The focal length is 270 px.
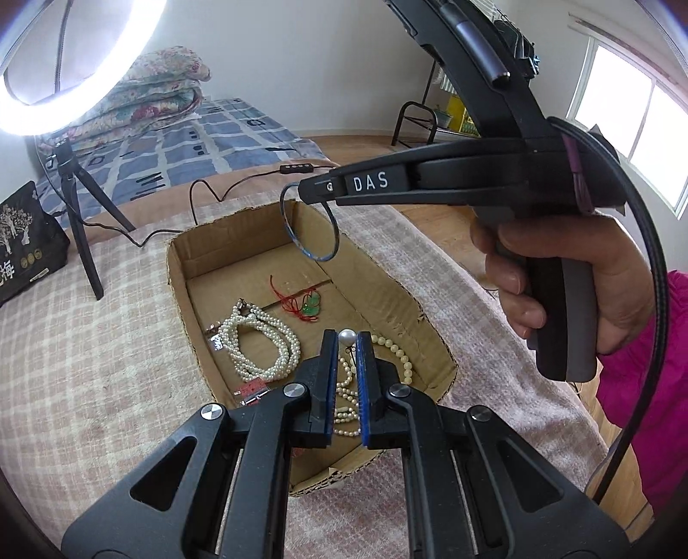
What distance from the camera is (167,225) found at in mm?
328

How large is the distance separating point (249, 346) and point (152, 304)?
131 millimetres

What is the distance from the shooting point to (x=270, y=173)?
0.474 metres

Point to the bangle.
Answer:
(293, 234)

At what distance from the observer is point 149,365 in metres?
0.192

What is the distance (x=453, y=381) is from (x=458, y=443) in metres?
0.125

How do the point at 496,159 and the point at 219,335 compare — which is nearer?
the point at 496,159

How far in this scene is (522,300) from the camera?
0.103 metres

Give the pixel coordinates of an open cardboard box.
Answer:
(389,275)

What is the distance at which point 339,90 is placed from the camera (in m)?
1.463

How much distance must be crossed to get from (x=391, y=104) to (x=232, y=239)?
1.988 metres

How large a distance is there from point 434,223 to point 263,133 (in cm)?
77.5

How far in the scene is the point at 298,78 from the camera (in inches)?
50.05

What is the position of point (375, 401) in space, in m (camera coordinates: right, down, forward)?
(0.009, 0.040, 0.075)

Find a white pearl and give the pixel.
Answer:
(347, 336)

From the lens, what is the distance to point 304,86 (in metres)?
1.331

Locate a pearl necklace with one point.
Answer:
(262, 344)

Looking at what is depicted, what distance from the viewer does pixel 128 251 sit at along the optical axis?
27.9 centimetres

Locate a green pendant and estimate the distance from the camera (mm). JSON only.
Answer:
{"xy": [307, 301], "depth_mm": 278}

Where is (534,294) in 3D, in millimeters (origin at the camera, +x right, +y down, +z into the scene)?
(89, 11, 101)

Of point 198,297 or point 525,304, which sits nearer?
point 525,304

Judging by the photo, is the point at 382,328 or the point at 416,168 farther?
the point at 382,328
